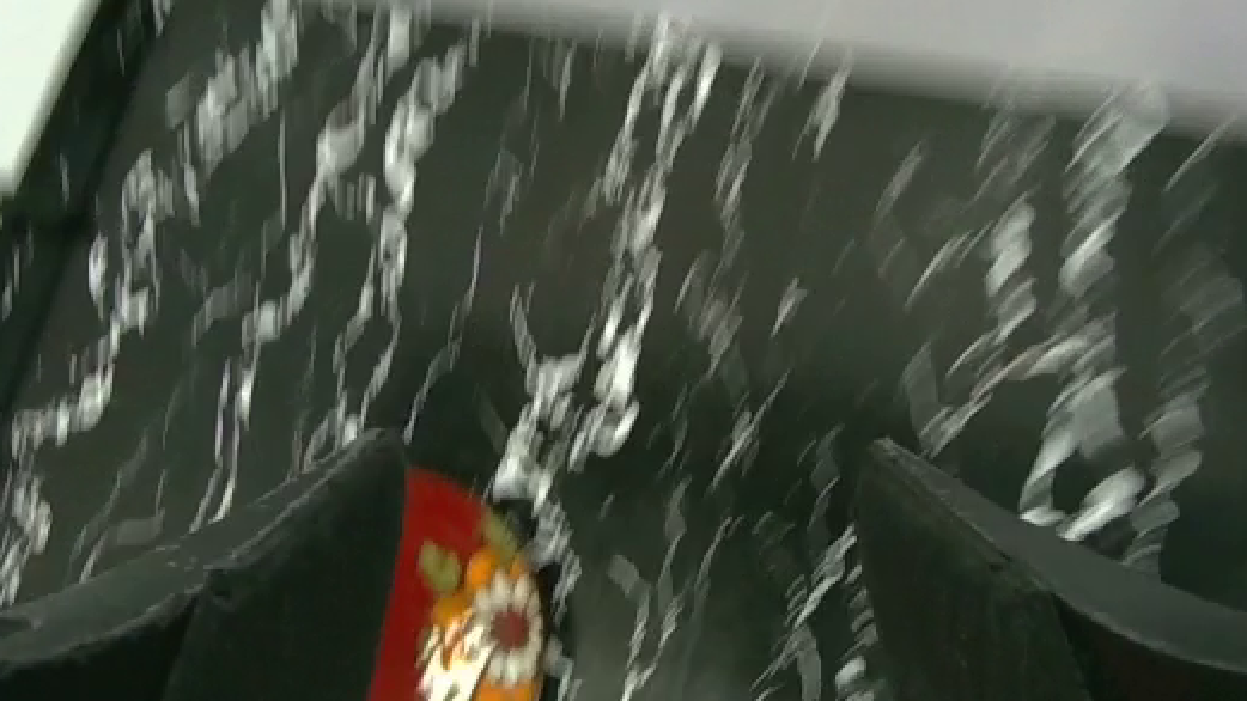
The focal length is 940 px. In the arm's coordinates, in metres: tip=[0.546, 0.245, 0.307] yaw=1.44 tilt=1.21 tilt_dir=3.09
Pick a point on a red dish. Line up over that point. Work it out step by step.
Red dish: pixel (463, 637)
Spot straight below the gripper: (752, 584)
Offset right in the image ≈ -0.129 m
Offset up in the image ≈ -0.022 m
Image right, in the arm's axes = (cos(yaw), sin(yaw)) = (cos(1.44), sin(1.44)) = (0.130, 0.991)
Image up, in the arm's axes = (-sin(yaw), cos(yaw)) = (-0.991, 0.130)
Move = offset right × image right + offset up × image up = -0.129 × (0.130, 0.991) + (-0.022) × (-0.991, 0.130) = (0.005, -0.131) m
New position = tip + move = (0.546, 0.245) + (0.005, -0.131) = (0.551, 0.114) m
Length of the move = √(0.005² + (-0.131)²) = 0.131 m
Lined up already (within 0.02 m)? 0.131 ≥ 0.02, so no
